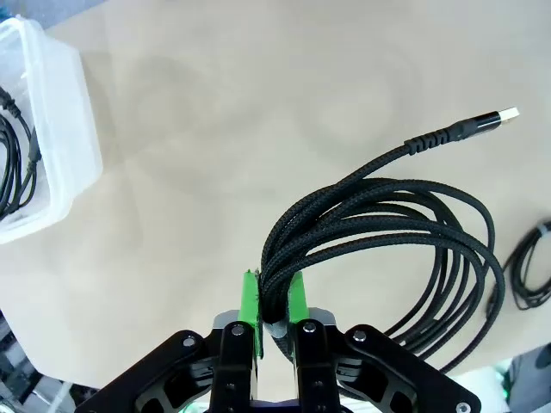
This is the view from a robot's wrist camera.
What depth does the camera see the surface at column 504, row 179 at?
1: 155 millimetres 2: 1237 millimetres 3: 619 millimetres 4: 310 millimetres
4: 310 millimetres
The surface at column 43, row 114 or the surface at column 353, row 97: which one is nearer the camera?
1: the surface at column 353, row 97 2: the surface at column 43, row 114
2: the surface at column 43, row 114
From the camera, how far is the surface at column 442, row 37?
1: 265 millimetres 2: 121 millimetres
1: 265 millimetres
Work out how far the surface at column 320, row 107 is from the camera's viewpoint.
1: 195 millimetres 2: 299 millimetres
2: 299 millimetres
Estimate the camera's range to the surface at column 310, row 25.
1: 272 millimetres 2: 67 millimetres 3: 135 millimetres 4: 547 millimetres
1: 272 millimetres
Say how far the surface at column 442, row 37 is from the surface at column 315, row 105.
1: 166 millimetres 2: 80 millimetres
1: 166 millimetres
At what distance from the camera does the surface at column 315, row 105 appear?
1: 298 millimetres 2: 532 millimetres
1: 298 millimetres
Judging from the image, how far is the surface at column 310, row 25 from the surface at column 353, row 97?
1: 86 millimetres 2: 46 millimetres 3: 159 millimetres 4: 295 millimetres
1: 86 millimetres
